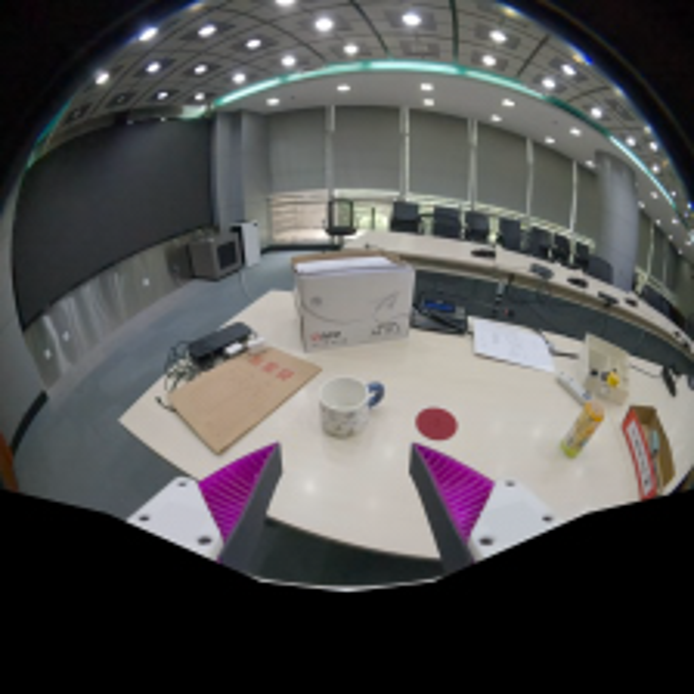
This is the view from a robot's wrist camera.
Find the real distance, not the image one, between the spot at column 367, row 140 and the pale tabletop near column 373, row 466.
17.8 ft
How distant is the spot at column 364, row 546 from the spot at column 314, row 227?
18.0 ft
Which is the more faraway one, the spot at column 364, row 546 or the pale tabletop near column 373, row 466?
the pale tabletop near column 373, row 466
